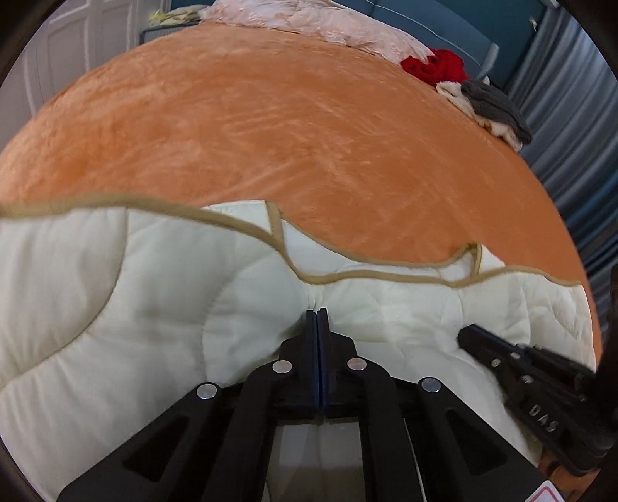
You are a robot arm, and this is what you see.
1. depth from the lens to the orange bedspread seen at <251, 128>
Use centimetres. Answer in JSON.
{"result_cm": 20.5}
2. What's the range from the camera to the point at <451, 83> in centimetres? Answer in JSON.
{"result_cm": 68.0}
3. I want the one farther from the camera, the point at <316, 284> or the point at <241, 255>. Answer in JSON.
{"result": "point at <316, 284>"}
